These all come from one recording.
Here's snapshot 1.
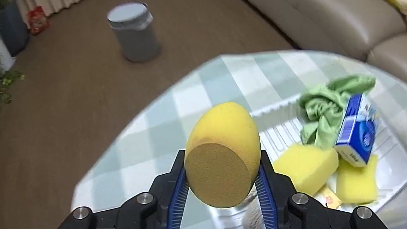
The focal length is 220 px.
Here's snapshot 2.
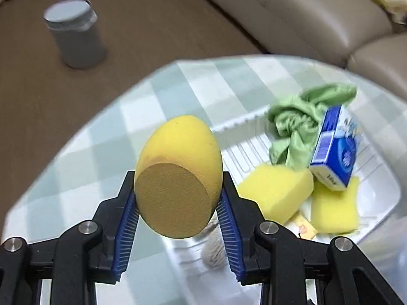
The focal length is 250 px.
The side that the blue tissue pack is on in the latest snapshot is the right.
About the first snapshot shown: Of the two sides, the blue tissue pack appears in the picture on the right.
